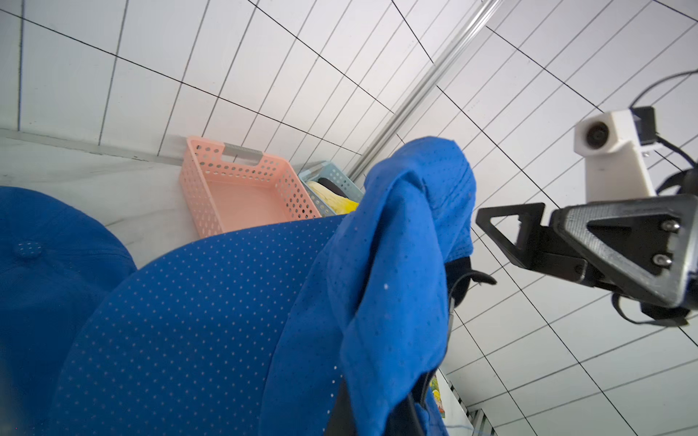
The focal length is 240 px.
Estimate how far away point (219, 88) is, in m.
0.43
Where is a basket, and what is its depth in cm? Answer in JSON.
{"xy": [236, 196], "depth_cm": 50.5}
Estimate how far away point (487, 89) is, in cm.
60.8
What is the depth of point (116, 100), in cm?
36.6
